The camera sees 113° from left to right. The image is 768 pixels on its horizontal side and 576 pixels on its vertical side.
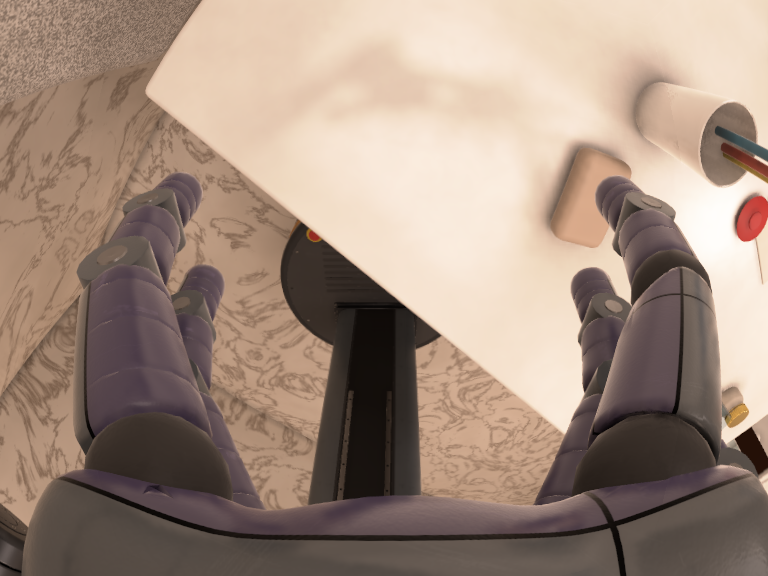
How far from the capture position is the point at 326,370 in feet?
5.832

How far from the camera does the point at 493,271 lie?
0.383m

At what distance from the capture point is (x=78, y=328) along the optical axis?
61mm

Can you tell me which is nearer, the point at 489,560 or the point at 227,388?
the point at 489,560

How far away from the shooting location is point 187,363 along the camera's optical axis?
0.064 meters

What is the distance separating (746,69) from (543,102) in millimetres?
251

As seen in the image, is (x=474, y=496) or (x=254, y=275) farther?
(x=474, y=496)

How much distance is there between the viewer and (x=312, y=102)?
0.292 meters

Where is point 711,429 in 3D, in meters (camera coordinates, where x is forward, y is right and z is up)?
(0.039, 0.047, -0.020)

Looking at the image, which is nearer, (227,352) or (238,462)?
(238,462)

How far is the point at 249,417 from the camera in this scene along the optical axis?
1925mm

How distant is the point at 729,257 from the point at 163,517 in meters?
0.568

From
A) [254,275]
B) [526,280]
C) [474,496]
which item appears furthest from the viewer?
[474,496]

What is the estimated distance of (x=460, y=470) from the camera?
7.663 ft

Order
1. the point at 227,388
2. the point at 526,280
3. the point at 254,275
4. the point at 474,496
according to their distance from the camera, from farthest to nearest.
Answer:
the point at 474,496 > the point at 227,388 > the point at 254,275 > the point at 526,280

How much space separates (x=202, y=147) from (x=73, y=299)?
3.457 ft

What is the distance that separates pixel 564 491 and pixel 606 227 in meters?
0.310

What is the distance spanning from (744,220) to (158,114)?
4.860ft

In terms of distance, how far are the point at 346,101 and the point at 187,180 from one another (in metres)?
0.198

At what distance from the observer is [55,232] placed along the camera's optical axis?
86.7 cm

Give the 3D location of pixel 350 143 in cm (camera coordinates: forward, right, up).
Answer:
(31.3, -2.8, 12.2)

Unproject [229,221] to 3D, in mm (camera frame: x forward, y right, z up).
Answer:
(1337, -565, 243)

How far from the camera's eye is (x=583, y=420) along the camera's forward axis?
0.314ft
